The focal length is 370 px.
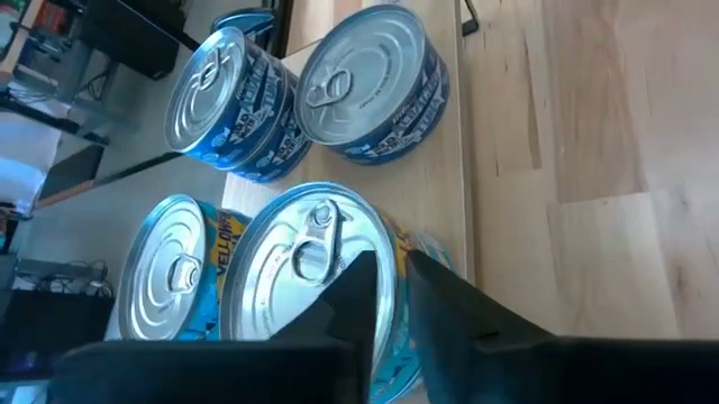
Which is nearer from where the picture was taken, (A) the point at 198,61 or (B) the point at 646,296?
(B) the point at 646,296

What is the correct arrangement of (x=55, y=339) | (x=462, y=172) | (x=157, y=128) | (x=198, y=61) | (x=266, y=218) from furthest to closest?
(x=157, y=128) → (x=55, y=339) → (x=198, y=61) → (x=462, y=172) → (x=266, y=218)

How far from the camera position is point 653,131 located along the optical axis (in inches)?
6.98

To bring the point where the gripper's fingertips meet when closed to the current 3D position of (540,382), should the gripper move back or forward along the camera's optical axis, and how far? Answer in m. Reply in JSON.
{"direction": "back", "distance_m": 0.068}

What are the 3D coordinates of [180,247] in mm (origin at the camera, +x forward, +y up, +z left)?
(186, -22, 93)

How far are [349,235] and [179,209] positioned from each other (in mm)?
119

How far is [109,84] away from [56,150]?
45.49 inches

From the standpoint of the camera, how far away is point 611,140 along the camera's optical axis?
18.6 cm

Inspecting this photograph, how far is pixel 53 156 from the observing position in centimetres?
363.7

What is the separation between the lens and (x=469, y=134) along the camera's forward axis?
236mm

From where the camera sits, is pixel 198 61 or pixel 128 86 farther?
pixel 128 86

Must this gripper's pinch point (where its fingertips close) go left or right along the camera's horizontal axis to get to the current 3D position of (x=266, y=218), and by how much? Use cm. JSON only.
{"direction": "left", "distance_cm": 5.0}

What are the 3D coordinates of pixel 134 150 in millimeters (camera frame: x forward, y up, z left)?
(2859, 431, 1800)

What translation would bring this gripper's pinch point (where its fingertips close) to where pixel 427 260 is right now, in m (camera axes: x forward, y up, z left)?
(-0.013, 0.004, -0.007)

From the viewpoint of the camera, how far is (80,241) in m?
2.897

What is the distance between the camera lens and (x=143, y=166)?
2634mm

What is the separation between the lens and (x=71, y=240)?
302.1 centimetres

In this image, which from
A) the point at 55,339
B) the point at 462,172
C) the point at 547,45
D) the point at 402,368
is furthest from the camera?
the point at 55,339

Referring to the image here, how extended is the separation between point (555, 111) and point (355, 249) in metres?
0.157

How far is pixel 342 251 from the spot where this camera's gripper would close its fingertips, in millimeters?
24

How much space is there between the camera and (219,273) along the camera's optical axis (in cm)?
17.5

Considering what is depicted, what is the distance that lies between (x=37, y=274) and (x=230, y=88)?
2854mm

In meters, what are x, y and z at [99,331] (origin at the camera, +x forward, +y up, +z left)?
(2.255, -0.792, 1.642)

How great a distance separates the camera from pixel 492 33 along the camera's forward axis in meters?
0.248

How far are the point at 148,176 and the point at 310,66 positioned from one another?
2740mm

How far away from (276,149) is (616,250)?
7.71 inches

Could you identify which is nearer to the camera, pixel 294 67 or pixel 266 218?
pixel 266 218
